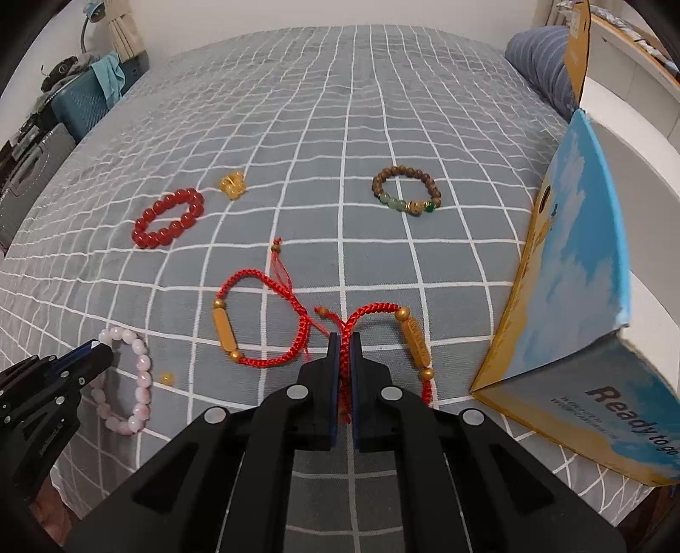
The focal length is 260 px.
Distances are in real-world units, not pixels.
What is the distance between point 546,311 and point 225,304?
0.181 meters

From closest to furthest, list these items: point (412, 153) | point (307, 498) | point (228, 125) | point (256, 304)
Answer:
point (307, 498) < point (256, 304) < point (412, 153) < point (228, 125)

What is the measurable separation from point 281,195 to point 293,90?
0.310 meters

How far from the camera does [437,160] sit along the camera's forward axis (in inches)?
9.44

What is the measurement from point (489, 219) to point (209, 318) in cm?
22.7

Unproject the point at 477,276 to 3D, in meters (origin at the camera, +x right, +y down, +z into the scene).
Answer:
(0.091, -0.001, 0.167)

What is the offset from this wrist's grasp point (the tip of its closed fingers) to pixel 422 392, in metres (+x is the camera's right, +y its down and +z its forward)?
(0.041, 0.028, 0.002)

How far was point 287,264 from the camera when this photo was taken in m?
0.170

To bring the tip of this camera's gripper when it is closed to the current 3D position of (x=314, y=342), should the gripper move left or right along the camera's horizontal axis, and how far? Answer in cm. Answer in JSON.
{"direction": "left", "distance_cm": 1.9}

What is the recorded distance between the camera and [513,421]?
119 millimetres

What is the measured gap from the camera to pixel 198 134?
0.967ft

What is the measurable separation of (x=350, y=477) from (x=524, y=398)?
3.78 inches

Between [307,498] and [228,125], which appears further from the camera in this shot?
[228,125]

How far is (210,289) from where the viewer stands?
0.162 meters

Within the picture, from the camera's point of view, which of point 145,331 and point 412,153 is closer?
point 145,331

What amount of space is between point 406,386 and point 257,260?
0.124 m

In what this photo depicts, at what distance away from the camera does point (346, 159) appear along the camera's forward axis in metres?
0.237

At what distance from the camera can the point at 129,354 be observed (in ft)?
0.450

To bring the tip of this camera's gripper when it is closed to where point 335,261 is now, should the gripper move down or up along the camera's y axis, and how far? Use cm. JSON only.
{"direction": "up", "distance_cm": 4.6}

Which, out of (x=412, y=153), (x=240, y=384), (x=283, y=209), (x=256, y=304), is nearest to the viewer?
(x=240, y=384)

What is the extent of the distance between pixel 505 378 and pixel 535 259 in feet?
0.296

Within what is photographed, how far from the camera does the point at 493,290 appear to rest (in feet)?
0.533

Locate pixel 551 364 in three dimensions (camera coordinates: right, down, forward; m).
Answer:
(0.073, 0.031, 0.069)

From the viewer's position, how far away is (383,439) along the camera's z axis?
0.211ft

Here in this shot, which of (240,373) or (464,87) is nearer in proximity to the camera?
(240,373)

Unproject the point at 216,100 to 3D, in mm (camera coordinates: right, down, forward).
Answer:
(-255, -346, 381)

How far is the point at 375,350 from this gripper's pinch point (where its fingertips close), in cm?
2.1
